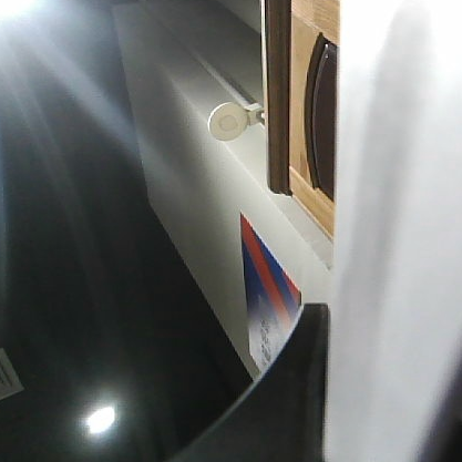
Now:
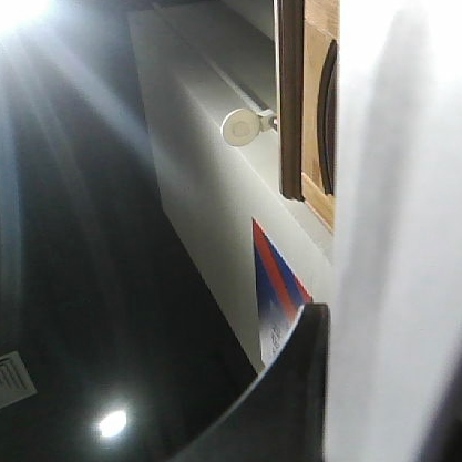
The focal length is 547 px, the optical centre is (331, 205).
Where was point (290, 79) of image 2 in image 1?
[277, 72]
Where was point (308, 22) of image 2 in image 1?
[294, 15]
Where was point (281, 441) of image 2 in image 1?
on the gripper
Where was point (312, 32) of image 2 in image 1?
[299, 25]
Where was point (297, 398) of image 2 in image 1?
on the gripper
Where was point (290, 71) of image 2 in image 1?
[277, 64]
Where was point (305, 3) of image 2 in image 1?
out of view
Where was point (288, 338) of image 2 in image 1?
on the gripper
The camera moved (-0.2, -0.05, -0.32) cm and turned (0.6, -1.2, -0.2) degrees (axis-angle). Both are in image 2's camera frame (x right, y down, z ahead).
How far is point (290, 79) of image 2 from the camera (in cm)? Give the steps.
Same point in image 1: (277, 72)
Lens distortion: small
Without the rotation = (277, 72) rotated by (-0.6, 1.2, 0.2) degrees = (289, 78)
Disparity in x = 289 − 290 = -1 px, too small to triangulate
Depth by eye ≈ 88.0 cm
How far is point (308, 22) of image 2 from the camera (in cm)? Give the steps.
Same point in image 1: (294, 15)
Lens distortion: small
Without the rotation = (294, 15) rotated by (-0.6, 1.2, 0.2) degrees = (306, 22)
Disparity in x = 306 − 308 = -2 px, too small to triangulate
Depth by eye ≈ 78.5 cm
